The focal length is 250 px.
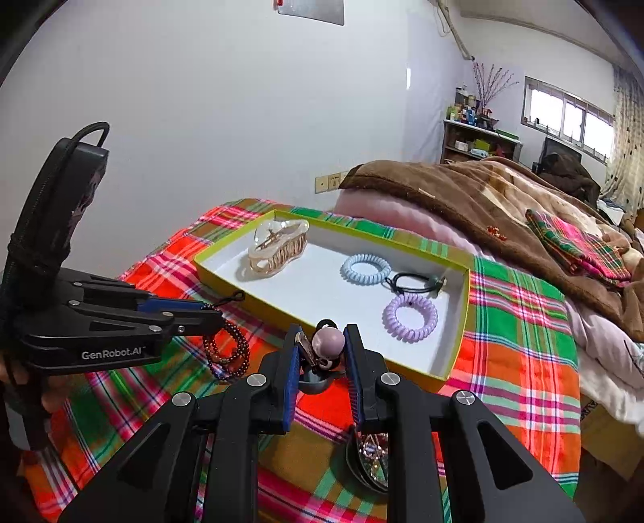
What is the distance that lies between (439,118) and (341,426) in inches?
91.93

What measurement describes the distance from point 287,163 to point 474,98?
2.12m

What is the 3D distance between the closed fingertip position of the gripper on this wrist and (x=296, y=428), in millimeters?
79

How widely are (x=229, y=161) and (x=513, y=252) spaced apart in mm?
991

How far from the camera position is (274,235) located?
0.29 meters

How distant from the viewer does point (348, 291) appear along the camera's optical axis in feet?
0.85

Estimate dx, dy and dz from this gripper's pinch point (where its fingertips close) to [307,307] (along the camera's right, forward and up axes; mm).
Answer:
(-13, 113, 0)

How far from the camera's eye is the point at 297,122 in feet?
3.23

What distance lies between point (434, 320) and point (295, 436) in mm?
159

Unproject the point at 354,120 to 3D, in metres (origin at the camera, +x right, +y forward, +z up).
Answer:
(0.192, 1.176, 0.825)

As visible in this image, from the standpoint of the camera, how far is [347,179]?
58.3 cm

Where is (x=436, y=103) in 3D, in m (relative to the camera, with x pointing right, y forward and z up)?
(0.963, 1.541, 1.387)

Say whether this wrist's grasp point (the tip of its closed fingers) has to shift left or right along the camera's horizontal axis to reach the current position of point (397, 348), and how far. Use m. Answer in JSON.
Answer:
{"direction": "right", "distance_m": 0.067}

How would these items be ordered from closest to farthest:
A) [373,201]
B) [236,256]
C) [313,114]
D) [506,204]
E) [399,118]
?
[236,256], [373,201], [506,204], [313,114], [399,118]

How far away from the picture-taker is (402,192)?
47.8 cm

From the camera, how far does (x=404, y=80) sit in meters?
1.22

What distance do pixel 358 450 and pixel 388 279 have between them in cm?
18.4

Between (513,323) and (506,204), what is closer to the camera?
(513,323)

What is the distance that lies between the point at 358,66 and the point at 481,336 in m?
1.40

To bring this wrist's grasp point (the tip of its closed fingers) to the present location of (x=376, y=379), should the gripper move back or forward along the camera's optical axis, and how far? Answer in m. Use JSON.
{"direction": "back", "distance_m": 0.049}

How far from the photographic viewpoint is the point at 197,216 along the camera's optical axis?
91.7 cm

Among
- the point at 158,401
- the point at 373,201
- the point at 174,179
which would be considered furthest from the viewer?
the point at 174,179

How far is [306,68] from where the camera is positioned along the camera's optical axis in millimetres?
845

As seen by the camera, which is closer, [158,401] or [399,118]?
[158,401]

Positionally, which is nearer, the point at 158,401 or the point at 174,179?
the point at 158,401

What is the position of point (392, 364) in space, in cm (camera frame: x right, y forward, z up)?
(5.1, 15.9, -6.5)

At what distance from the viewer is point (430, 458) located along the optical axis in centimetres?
4.4
